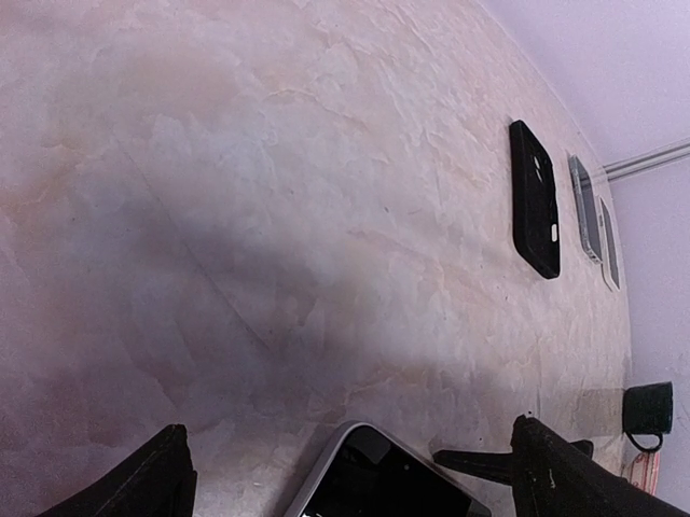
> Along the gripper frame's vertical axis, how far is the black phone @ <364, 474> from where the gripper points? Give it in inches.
2.2 in down.
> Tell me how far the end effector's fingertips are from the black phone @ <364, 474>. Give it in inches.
Roughly 2.5 in.
